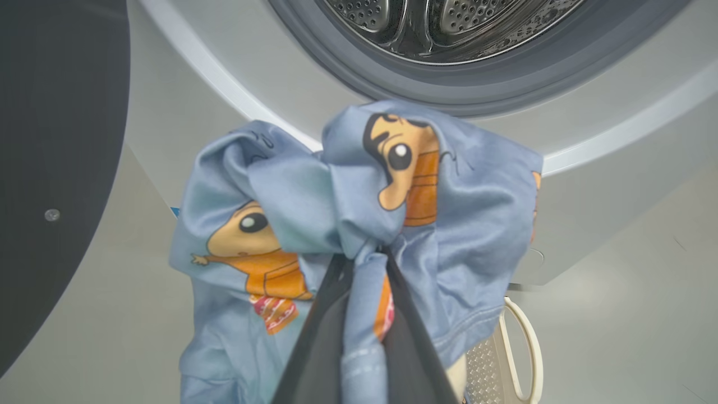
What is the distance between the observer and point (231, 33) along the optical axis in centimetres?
18.3

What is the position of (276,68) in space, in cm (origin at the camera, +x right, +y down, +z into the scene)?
(-6.1, -9.4, 20.3)

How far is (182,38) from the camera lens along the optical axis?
0.18m

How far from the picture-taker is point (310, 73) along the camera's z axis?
0.21m

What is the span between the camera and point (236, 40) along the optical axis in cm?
18.6

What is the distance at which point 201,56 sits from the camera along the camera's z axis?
187mm

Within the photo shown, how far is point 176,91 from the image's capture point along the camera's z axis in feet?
0.66

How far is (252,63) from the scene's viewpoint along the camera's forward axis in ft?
0.65

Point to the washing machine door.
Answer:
(56,139)

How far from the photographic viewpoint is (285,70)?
0.671ft
